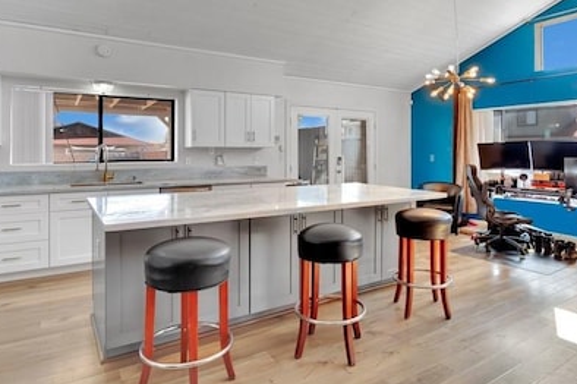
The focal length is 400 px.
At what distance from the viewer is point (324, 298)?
322 centimetres

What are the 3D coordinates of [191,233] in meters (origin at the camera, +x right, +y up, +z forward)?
(-0.63, -0.26, 2.72)

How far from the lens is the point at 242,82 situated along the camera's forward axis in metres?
5.48

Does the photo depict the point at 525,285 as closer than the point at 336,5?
Yes

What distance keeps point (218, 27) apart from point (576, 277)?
4758 mm

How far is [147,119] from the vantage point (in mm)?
5186

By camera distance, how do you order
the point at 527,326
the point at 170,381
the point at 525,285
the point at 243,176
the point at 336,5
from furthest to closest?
1. the point at 243,176
2. the point at 336,5
3. the point at 525,285
4. the point at 527,326
5. the point at 170,381

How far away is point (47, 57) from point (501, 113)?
644cm

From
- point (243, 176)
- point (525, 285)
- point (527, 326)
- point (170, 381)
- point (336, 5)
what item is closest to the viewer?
point (170, 381)

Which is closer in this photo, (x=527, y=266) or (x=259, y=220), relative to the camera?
(x=259, y=220)

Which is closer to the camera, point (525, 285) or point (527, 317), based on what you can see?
point (527, 317)

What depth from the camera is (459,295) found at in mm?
3498

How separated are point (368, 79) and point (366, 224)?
4.08 m

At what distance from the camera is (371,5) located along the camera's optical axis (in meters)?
4.71

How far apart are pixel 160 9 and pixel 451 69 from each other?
11.1ft

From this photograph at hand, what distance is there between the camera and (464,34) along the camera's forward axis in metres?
5.73

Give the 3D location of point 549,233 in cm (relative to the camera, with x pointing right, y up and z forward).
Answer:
(357, -55, 526)

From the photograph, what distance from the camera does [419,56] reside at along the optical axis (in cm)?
628

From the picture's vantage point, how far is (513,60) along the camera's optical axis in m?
5.83

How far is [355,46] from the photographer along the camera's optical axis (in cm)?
563

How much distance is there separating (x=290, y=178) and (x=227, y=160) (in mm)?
1090

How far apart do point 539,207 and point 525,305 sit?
3054mm

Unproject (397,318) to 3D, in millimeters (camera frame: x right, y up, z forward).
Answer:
(830, -931, 3053)
